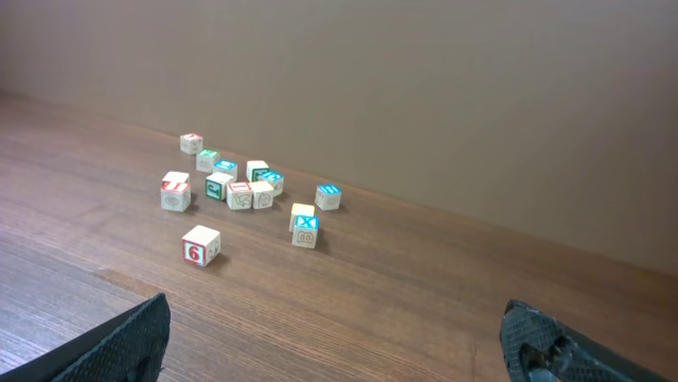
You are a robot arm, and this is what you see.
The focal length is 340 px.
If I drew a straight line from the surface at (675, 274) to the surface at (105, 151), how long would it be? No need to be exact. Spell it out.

nine hundred eighty-two millimetres

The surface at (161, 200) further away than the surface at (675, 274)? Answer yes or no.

no

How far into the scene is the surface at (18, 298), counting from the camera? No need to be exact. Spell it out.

two hundred ninety-nine millimetres

